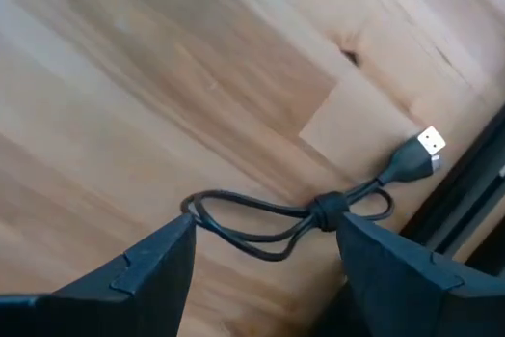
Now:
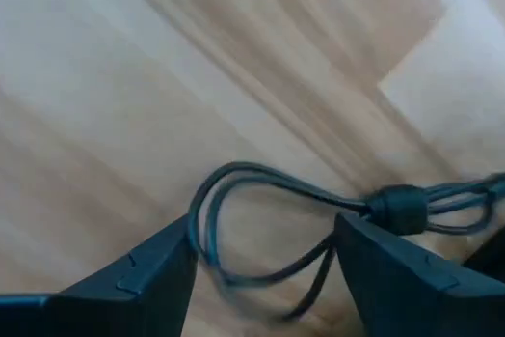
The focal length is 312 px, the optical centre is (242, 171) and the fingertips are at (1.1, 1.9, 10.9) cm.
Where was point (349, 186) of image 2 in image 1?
[288, 204]
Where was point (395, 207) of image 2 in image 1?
[328, 208]
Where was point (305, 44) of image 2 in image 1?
[245, 113]
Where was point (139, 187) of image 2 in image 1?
[135, 217]
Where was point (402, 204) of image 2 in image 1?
[333, 206]
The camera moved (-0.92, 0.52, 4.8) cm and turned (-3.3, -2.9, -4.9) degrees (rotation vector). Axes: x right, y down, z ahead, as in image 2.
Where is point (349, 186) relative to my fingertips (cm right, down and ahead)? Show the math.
In image 1: (288, 204)
Lens distortion: small
With the camera's turn undone = (288, 204) rotated by (3.3, 2.9, 4.9) degrees = (302, 191)
Shift in x = 302 − 349 = -47 px
Pixels from centre = 302 − 242 = 60 px
Depth = (focal length × move right − pixels from centre × move ahead) ÷ shift = (312 × (-0.92) − 60 × 4.8) ÷ (-47) = (-287.04 − 288) ÷ (-47) = -575.04 ÷ (-47) = 12.2 cm
Right of the camera = (x − centre x) × depth ÷ focal length = (349 − 242) × 12.2 ÷ 312 = 4.2 cm
Down from the camera = (y − centre y) × depth ÷ focal length = (186 − 171) × 12.2 ÷ 312 = 0.6 cm
From the fingertips = (right, down, depth) − fingertips = (4.2, 0.6, 12.2) − (1.1, 1.9, 10.9) = (3.1, -1.3, 1.3) cm
Is that point where the fingertips would close? no
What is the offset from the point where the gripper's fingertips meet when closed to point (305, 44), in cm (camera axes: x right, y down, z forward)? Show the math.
In image 1: (245, 113)
Lens distortion: small
With the camera's turn undone = (245, 113) rotated by (3.3, 2.9, 4.9) degrees = (267, 95)
Shift in y = 95 − 44 = 51 px
Pixels from centre = 95 − 171 = -76 px
Depth = (focal length × move down − pixels from centre × move ahead) ÷ shift = (312 × 0.52 − (-76) × 4.8) ÷ 51 = (162.24 − (-364.8)) ÷ 51 = 527.04 ÷ 51 = 10.3 cm
Right of the camera = (x − centre x) × depth ÷ focal length = (305 − 242) × 10.3 ÷ 312 = 2.1 cm
Down from the camera = (y − centre y) × depth ÷ focal length = (44 − 171) × 10.3 ÷ 312 = -4.2 cm
From the fingertips = (right, down, depth) − fingertips = (2.1, -4.2, 10.3) − (1.1, 1.9, 10.9) = (1.0, -6.1, -0.6) cm
Is that point where the fingertips would close? no
